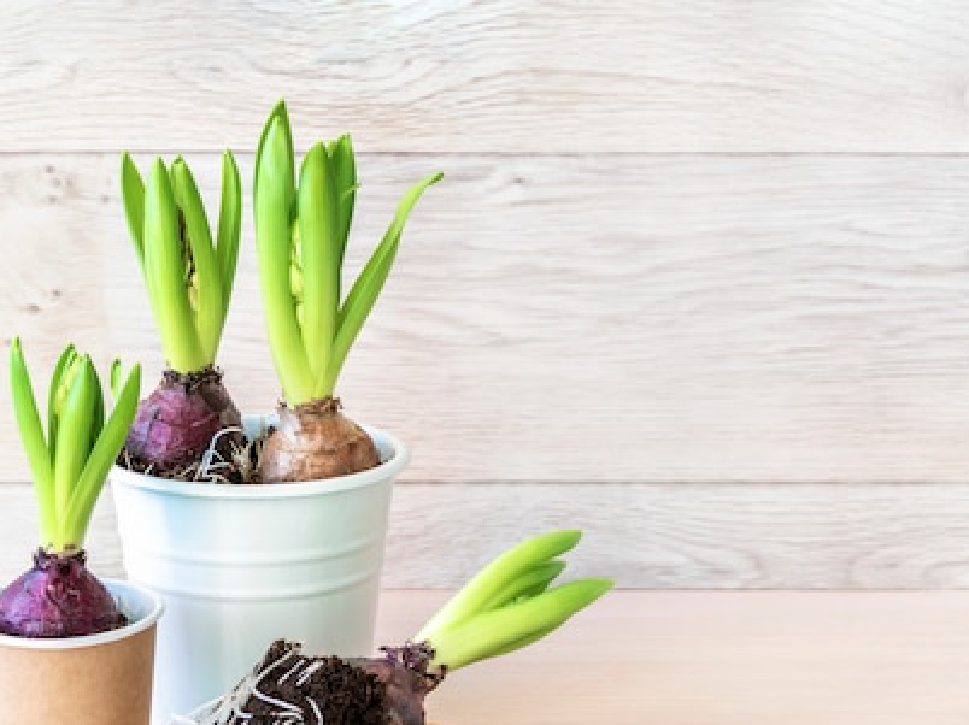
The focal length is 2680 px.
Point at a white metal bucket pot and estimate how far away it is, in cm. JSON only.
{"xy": [254, 569], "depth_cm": 103.3}
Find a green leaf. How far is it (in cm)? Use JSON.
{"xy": [280, 254], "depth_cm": 103.6}
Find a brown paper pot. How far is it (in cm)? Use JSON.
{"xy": [66, 723], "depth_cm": 96.8}
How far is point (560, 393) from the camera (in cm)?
127.3
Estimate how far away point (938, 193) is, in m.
1.247
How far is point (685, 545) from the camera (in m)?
1.295
